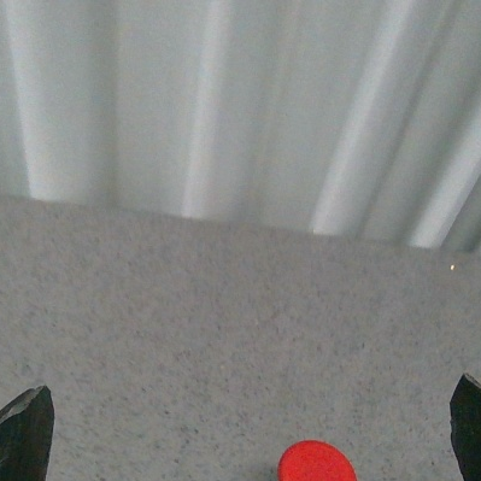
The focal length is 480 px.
The left-right offset of the red-capped button with respect to the end effector is 4.6 cm right.
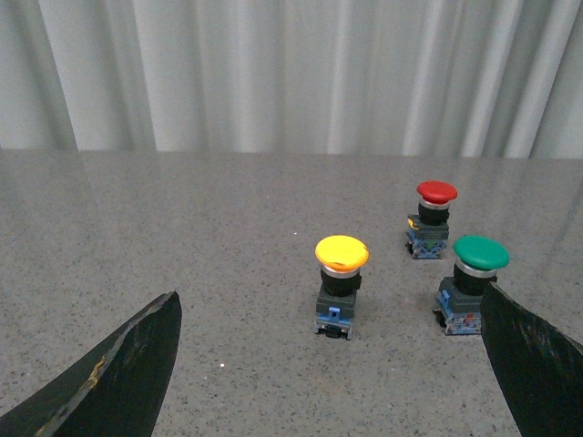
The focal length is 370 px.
The left-right offset of the green-capped button at [480, 252] with respect to the end effector is 12.9 cm right.
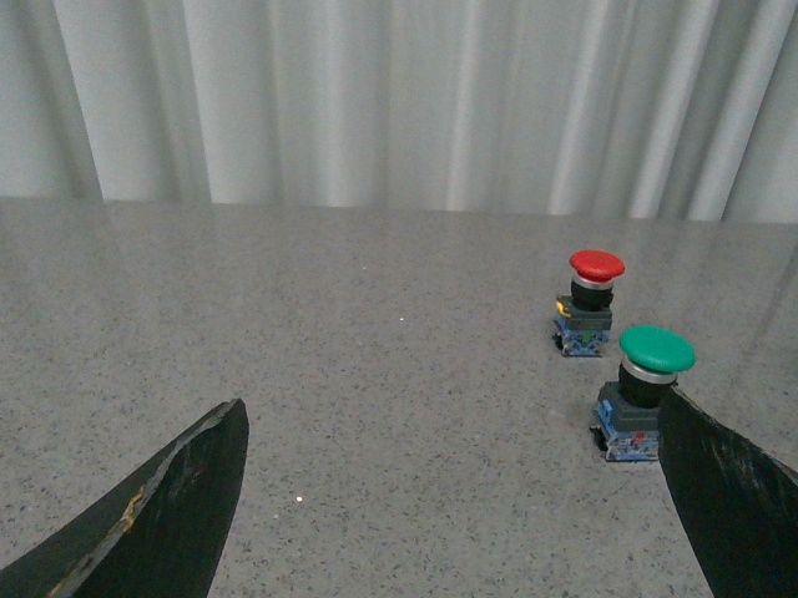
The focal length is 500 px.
The left-right offset of the red-capped button at [596, 267] with respect to the end effector is 13.2 cm right.
